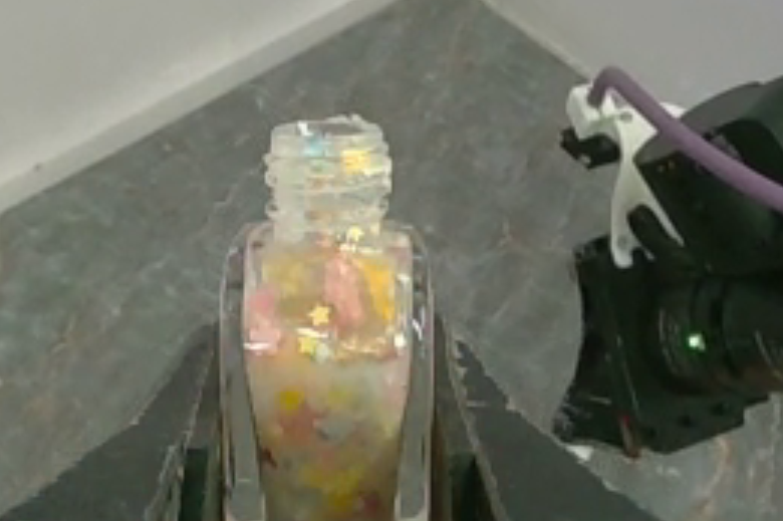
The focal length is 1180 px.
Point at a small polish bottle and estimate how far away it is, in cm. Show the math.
Position in the image: (323, 296)
Opposite edges: (224, 365), (432, 365)
Span in pixels = 432 - 224 = 208 px
Actual span: about 2.0 cm
Depth = focal length * actual span / span in pixels = 1180 * 2.0 / 208 = 11.3 cm
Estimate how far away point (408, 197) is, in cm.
80.0
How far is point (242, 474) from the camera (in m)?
0.109
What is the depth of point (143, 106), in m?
0.828
